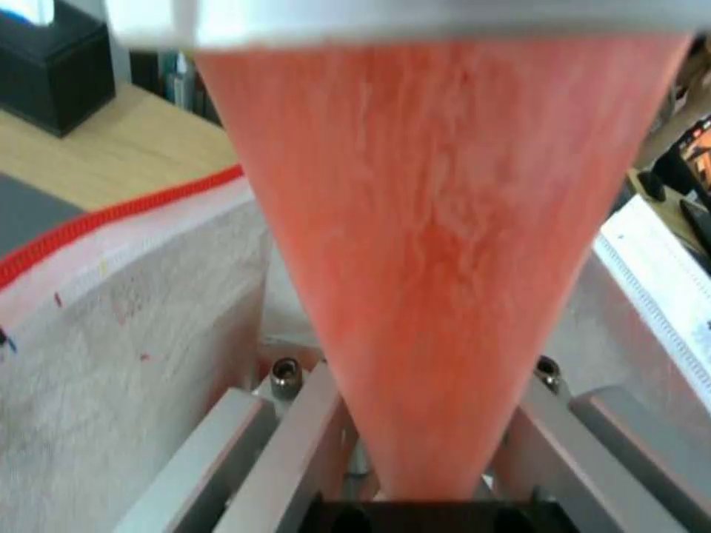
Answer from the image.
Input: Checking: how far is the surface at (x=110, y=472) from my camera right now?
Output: 21.3 cm.
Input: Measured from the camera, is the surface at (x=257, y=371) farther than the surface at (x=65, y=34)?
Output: Nope.
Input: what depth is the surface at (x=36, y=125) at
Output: 51.9 cm.
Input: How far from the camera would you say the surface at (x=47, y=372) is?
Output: 16.0 cm.
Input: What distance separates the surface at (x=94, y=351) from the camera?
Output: 18.1 cm.
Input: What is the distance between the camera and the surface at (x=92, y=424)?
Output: 19.3 cm.
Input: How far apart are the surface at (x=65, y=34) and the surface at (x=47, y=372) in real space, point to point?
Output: 53.4 cm.
